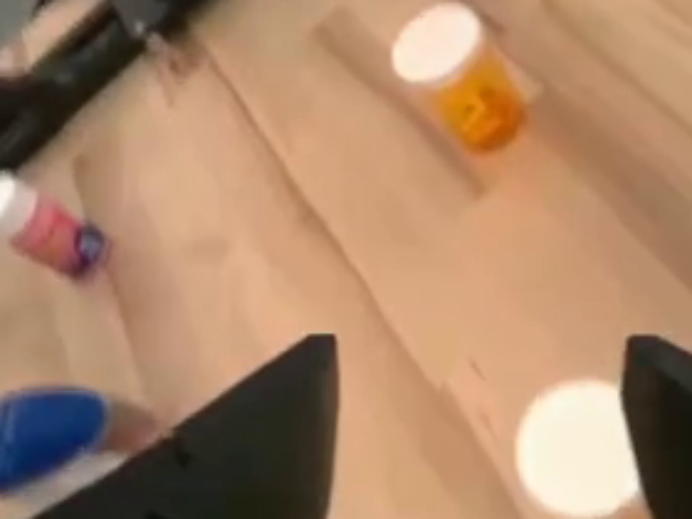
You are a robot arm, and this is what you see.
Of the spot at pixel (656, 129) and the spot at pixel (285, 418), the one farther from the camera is the spot at pixel (656, 129).
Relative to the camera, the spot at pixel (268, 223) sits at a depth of four hundred seventy-five millimetres.
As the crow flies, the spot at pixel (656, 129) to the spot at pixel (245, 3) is three hundred forty-four millimetres.
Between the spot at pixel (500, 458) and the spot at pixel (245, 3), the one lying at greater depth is the spot at pixel (245, 3).
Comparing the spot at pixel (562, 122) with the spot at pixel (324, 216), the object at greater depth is the spot at pixel (324, 216).
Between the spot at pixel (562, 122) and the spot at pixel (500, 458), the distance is one hundred sixty-eight millimetres.
